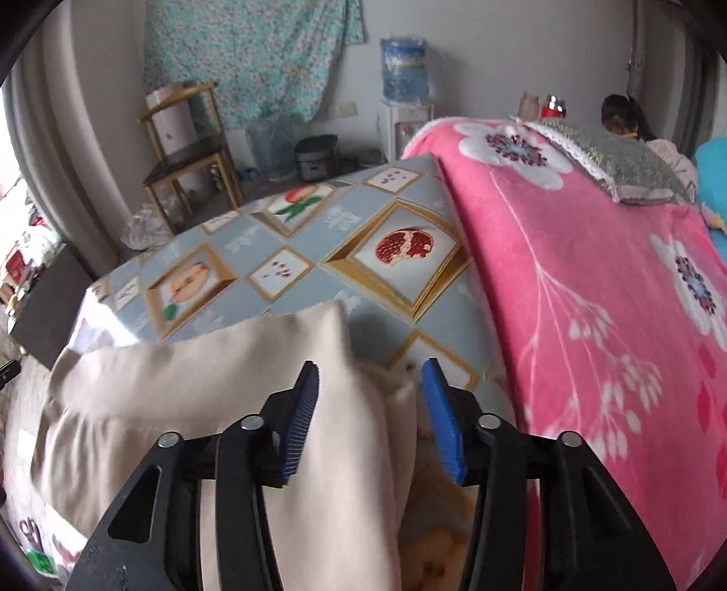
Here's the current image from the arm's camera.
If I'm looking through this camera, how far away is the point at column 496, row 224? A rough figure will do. Roughly 0.32 m.
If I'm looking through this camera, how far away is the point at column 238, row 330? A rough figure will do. Roughly 0.23 m.
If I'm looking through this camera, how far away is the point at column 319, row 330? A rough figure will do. Roughly 0.23 m.
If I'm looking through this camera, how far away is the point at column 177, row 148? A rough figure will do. Roughly 1.23 m.
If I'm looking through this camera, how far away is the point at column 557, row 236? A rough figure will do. Roughly 0.29 m.
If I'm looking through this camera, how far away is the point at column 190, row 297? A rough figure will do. Roughly 0.34 m.
